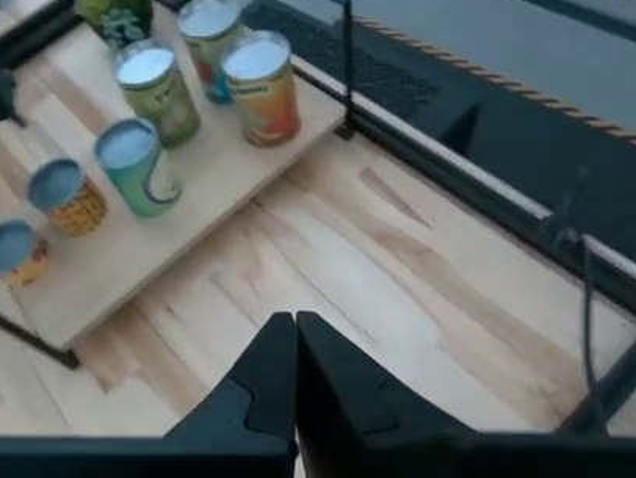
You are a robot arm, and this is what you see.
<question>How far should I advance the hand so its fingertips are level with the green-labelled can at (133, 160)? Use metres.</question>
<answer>0.391</answer>
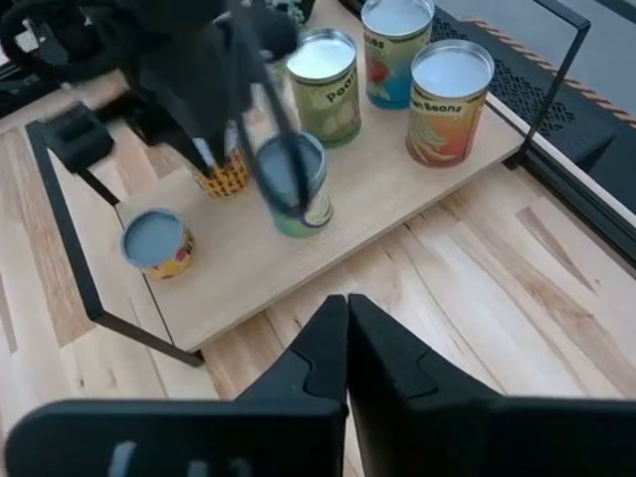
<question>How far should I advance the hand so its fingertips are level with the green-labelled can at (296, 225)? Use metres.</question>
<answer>0.294</answer>
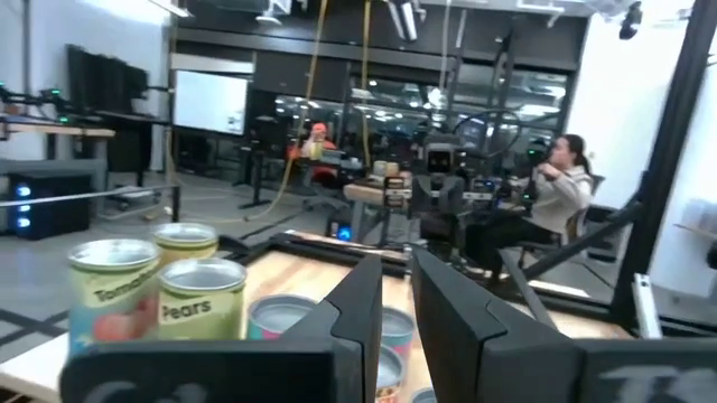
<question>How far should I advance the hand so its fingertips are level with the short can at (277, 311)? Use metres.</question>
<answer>0.160</answer>
